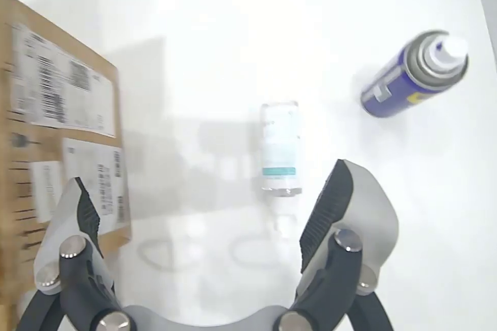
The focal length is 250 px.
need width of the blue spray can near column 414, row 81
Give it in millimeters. 40 millimetres
